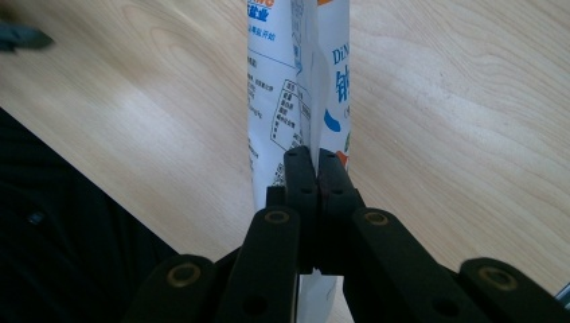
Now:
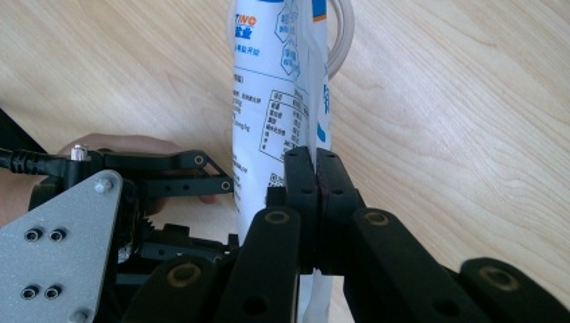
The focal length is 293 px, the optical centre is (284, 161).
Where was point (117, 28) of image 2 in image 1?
out of view
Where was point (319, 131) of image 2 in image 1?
moved
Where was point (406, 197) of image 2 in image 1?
[360, 86]
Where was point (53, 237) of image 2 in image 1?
out of view
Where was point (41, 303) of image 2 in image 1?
out of view
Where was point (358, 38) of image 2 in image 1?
out of view
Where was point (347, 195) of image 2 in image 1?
on the gripper
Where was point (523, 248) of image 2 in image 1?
[500, 135]
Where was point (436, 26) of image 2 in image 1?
out of view
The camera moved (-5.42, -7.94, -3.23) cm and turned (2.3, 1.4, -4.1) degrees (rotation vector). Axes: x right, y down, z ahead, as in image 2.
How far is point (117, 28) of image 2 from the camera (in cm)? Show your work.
Match in image 1: out of view, so can't triangulate
Estimated depth ≈ 27.8 cm
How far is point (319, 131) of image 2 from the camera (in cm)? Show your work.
Match in image 1: it moved, so can't triangulate
Estimated depth ≈ 11.7 cm
